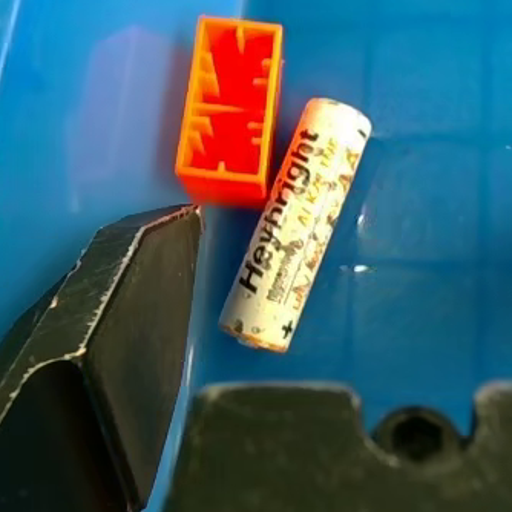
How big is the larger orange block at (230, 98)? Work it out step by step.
True size ≈ 3.4 cm
Edge pixels: (219, 203), (240, 20)
Size in the image = √((240 - 219)² + (203 - 20)²) = 184 px
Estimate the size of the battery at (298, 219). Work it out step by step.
True size ≈ 4.7 cm
Edge pixels: (249, 343), (345, 104)
Size in the image = √((345 - 249)² + (343 - 104)²) = 258 px
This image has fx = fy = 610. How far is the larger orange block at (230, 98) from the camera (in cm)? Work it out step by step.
Distance = focal length × true size / size in the image = 610 × 3.4 / 184 = 11.3 cm
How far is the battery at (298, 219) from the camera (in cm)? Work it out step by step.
Distance = focal length × true size / size in the image = 610 × 4.7 / 258 = 11.1 cm
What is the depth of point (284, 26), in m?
0.137
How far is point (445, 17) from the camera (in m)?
0.130
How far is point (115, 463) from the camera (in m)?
0.067
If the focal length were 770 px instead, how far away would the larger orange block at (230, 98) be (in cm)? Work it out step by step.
Distance = focal length × true size / size in the image = 770 × 3.4 / 184 = 14.2 cm
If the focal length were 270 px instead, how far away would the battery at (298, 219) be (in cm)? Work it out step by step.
Distance = focal length × true size / size in the image = 270 × 4.7 / 258 = 4.9 cm
